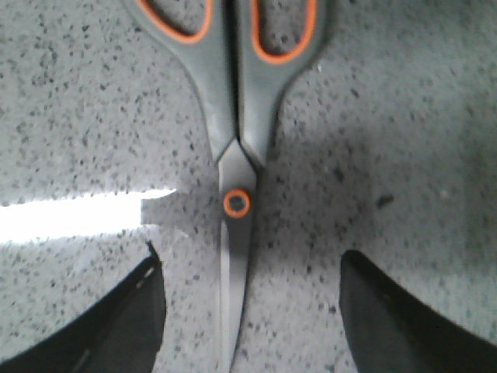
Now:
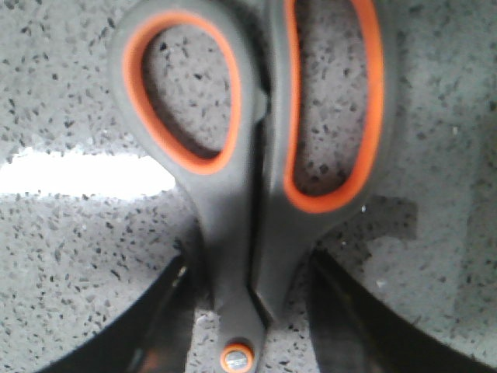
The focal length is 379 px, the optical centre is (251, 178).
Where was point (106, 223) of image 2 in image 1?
[121, 107]
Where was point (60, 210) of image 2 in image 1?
[84, 101]
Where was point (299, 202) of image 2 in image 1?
[266, 56]
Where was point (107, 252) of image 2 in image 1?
[124, 132]
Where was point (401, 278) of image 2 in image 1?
[359, 121]
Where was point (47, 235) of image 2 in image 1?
[75, 124]
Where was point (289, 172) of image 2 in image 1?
[255, 33]
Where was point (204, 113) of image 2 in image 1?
[186, 5]
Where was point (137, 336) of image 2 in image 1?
on the gripper
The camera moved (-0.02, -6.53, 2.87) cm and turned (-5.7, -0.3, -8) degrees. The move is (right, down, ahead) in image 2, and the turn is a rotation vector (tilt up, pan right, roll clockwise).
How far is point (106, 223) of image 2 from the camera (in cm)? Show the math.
Match in image 1: (121, 107)
Lens distortion: small
Without the rotation = (121, 107) rotated by (5.7, 0.3, 8) degrees = (134, 49)
Shift in y = 49 - 223 = -174 px
Pixels from centre = 49 - 178 = -129 px
Depth = (focal length × move down - pixels from centre × move ahead) / shift = (379 × (-6.53) - (-129) × 2.87) / (-174) = (-2474.87 - (-370.23)) / (-174) = -2104.64 / (-174) = 12.1 cm
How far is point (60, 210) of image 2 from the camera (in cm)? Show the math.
Match in image 1: (84, 101)
Lens distortion: small
Without the rotation = (84, 101) rotated by (5.7, 0.3, 8) degrees = (97, 38)
Shift in y = 38 - 210 = -172 px
Pixels from centre = 38 - 178 = -140 px
Depth = (focal length × move down - pixels from centre × move ahead) / shift = (379 × (-6.53) - (-140) × 2.87) / (-172) = (-2474.87 - (-401.8)) / (-172) = -2073.07 / (-172) = 12.1 cm
